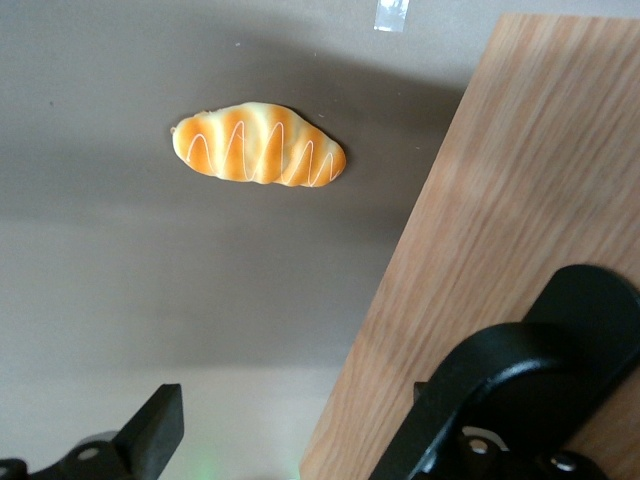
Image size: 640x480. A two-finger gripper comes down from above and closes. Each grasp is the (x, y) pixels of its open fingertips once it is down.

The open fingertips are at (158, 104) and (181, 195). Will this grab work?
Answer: No

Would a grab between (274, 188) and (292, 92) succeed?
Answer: Yes

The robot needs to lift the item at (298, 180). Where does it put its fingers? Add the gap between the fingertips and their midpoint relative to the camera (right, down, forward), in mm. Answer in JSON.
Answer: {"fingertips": [[258, 186], [273, 88]], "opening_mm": 81, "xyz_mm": [-46, -85, 312]}

